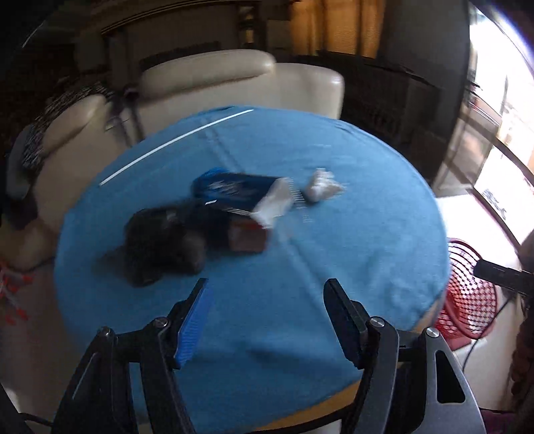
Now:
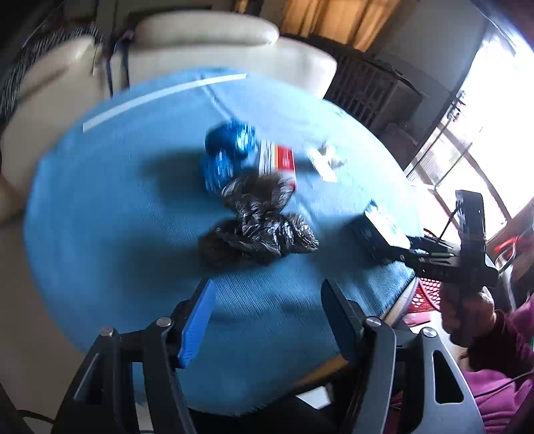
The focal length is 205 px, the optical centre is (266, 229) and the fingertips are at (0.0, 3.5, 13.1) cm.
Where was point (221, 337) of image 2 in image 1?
[212, 370]
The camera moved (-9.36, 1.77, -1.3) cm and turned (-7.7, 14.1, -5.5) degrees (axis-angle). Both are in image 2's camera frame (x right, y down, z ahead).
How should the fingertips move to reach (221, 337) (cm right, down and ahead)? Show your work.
In image 1: (212, 370)
Lens distortion: too large to triangulate
Estimated depth ≈ 17.9 cm
Right of the camera ≈ -4.4 cm
Down from the camera ≈ 10.6 cm
From the fingertips = (right, down, depth) - fingertips = (-4.4, 10.6, 17.9) - (0.0, 3.5, 13.1) = (-4.4, 7.1, 4.8) cm
Between the fingers? no
